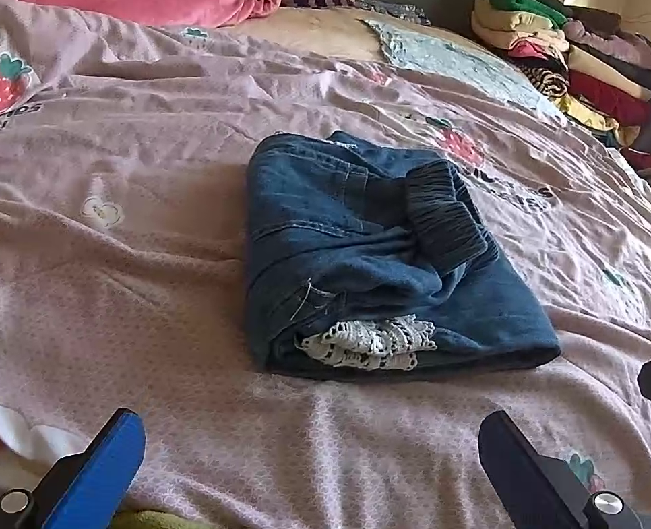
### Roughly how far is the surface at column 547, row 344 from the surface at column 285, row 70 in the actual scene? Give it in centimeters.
45.1

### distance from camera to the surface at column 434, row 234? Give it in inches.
8.5

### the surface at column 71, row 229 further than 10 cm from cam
Yes

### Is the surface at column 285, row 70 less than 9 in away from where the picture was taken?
No

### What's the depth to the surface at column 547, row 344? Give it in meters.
0.219

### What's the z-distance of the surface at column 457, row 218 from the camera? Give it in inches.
8.5

